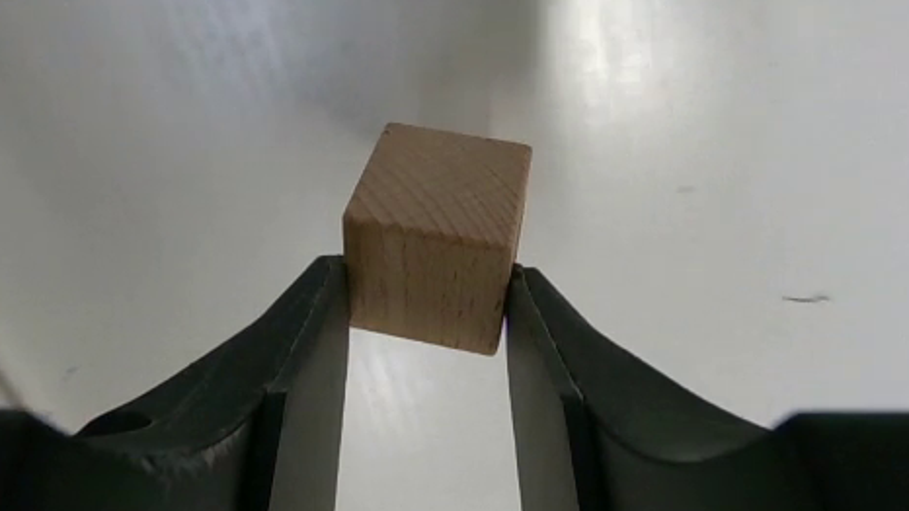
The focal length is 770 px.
Prompt: Looking at the wood block, how wide is it, in centimeters?
Response: 3.0

Prompt: I want to know how far the wood block is from the camera. (Unit: centimeters)
Response: 13.1

